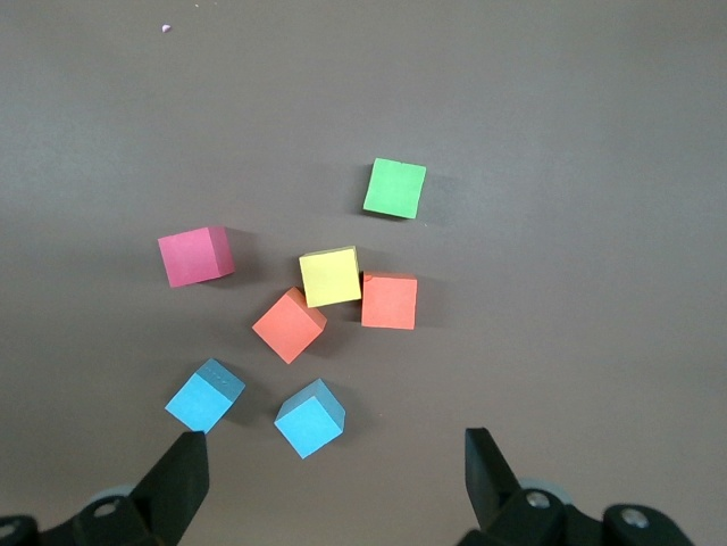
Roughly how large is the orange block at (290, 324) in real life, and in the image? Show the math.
True size ≈ 6.3 cm
Endpoints: (270, 345), (307, 308)
Size in pixels = √((307 − 270)² + (345 − 308)²) = 52 px
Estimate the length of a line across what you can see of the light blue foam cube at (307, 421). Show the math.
True size ≈ 7.8 cm
Endpoints: (285, 437), (337, 400)
Size in pixels = √((337 − 285)² + (437 − 400)²) = 64 px
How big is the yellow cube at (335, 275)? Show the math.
True size ≈ 6.3 cm
Endpoints: (304, 281), (358, 272)
Size in pixels = √((358 − 304)² + (281 − 272)²) = 55 px
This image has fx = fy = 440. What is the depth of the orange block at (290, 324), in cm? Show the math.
Depth = focal length × true size ÷ size in pixels = 440 × 6.3 ÷ 52 = 53.3 cm
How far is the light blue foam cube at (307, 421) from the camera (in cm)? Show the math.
Depth = focal length × true size ÷ size in pixels = 440 × 7.8 ÷ 64 = 53.6 cm
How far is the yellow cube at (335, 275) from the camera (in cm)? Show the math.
Depth = focal length × true size ÷ size in pixels = 440 × 6.3 ÷ 55 = 50.4 cm
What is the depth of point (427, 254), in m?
0.559
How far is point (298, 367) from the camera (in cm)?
58.1
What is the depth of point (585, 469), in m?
0.594
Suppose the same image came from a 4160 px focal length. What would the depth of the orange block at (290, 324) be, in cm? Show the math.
Depth = focal length × true size ÷ size in pixels = 4160 × 6.3 ÷ 52 = 504.0 cm
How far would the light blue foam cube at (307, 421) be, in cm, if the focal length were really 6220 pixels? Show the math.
Depth = focal length × true size ÷ size in pixels = 6220 × 7.8 ÷ 64 = 758.1 cm
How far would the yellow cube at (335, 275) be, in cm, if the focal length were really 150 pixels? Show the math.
Depth = focal length × true size ÷ size in pixels = 150 × 6.3 ÷ 55 = 17.2 cm
